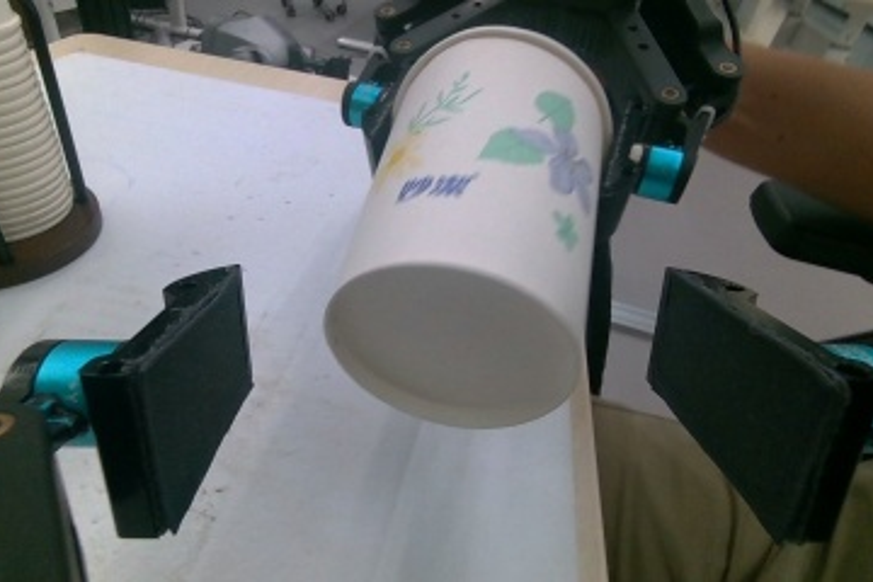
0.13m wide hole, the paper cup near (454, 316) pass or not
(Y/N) Y
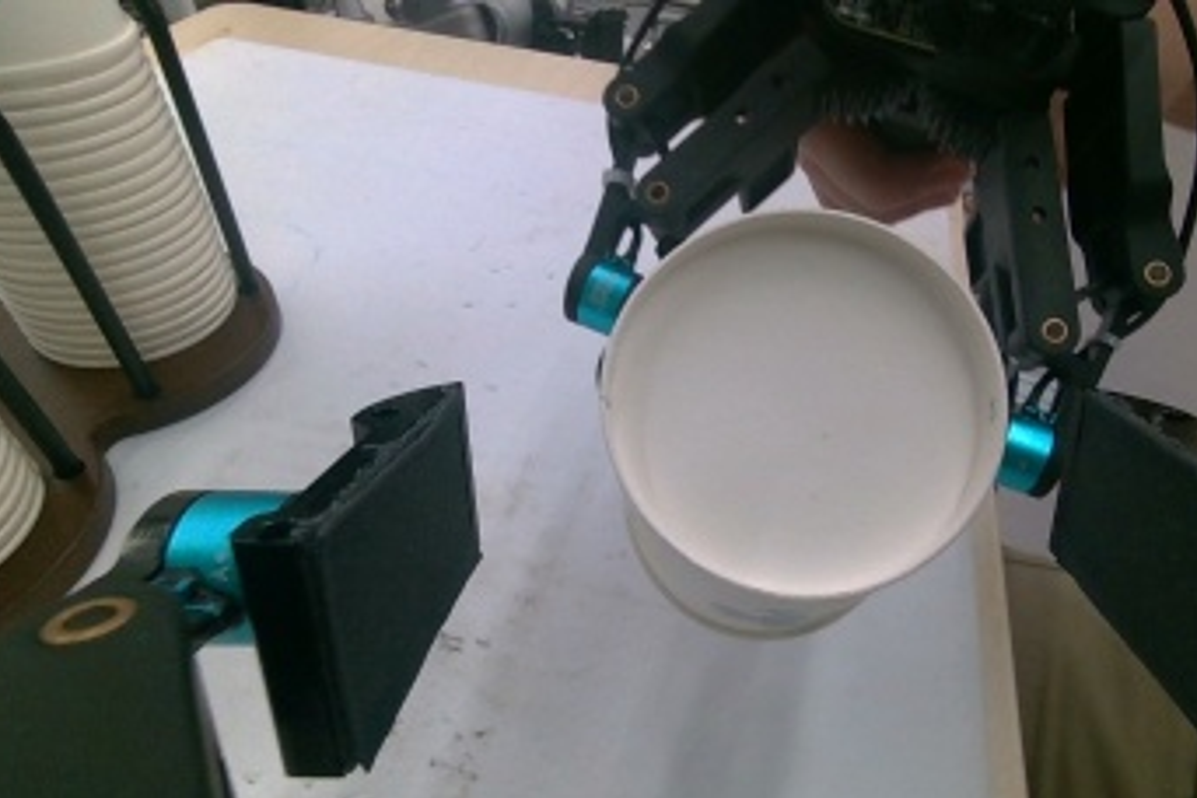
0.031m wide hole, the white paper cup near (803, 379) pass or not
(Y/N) N
